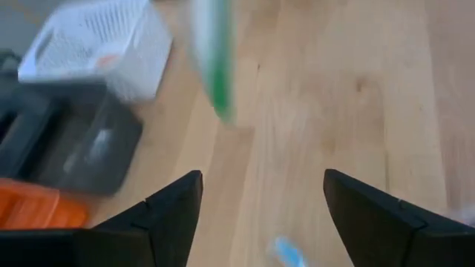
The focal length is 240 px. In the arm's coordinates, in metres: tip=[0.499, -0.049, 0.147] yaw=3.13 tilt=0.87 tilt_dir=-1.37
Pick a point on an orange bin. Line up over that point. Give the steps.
Orange bin: pixel (35, 208)
Where the gripper would land: (287, 224)
Offset right in the picture ≈ -0.350 m
Offset up in the picture ≈ 0.035 m
Picture right, in the arm's axes = (cos(yaw), sin(yaw)) = (cos(3.13), sin(3.13)) = (-1.000, 0.012)
Picture up, in the arm's axes = (-sin(yaw), cos(yaw)) = (-0.012, -1.000)
Move = offset right × picture right + offset up × picture up = -0.350 × (-1.000, 0.012) + 0.035 × (-0.012, -1.000) = (0.350, -0.039) m
New position = tip + move = (0.499, -0.049) + (0.350, -0.039) = (0.849, -0.088) m
Distance to move = √(0.350² + (-0.039)²) = 0.352 m
Already lined up (within 0.02 m)? 0.352 ≥ 0.02, so no
